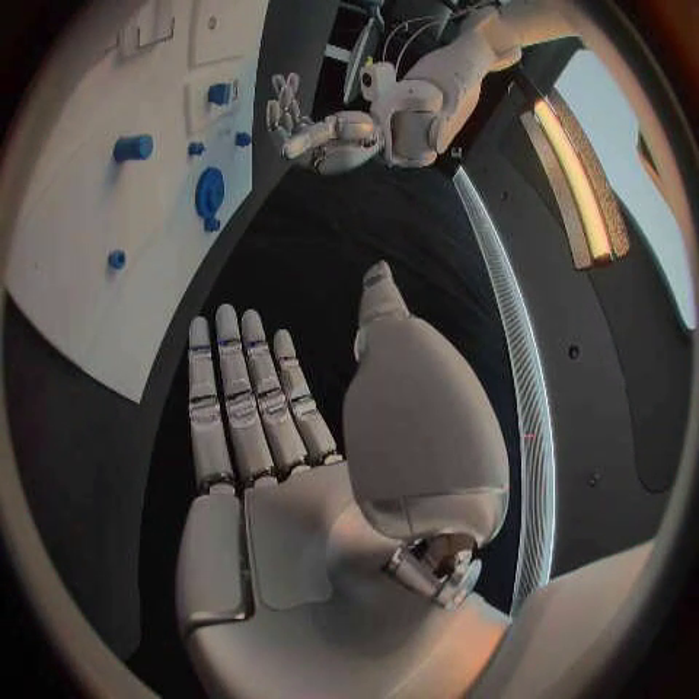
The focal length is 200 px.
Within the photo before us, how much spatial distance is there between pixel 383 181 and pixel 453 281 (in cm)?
88.7

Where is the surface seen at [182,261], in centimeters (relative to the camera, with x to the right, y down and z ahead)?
(-23.2, -9.9, 21.1)

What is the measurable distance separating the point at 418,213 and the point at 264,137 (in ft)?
4.82

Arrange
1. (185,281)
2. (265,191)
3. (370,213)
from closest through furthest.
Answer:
(185,281), (265,191), (370,213)

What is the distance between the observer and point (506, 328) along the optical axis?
4.521 ft

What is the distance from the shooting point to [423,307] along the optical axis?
106.0cm

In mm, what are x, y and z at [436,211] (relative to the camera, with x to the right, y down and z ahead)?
(858, -1041, 1577)

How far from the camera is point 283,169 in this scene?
503mm

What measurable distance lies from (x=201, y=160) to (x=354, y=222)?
1038 millimetres

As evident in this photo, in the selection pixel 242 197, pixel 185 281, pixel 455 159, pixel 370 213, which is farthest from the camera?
pixel 455 159

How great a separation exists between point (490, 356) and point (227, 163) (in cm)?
158.9

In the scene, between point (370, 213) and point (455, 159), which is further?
point (455, 159)

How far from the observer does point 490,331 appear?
50.61 inches

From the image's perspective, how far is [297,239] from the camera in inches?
35.85

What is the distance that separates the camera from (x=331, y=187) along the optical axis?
1.14 m

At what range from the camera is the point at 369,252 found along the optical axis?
1.05 m

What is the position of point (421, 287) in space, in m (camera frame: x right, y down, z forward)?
(0.457, -0.295, 1.111)

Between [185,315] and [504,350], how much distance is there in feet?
6.20

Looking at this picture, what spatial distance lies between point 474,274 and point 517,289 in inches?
17.53

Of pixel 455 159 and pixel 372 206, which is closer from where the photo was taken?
pixel 372 206

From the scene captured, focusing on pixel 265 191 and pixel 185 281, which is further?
pixel 265 191

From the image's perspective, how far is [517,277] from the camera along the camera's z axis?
1.35m

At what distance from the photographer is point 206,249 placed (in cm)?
26.2
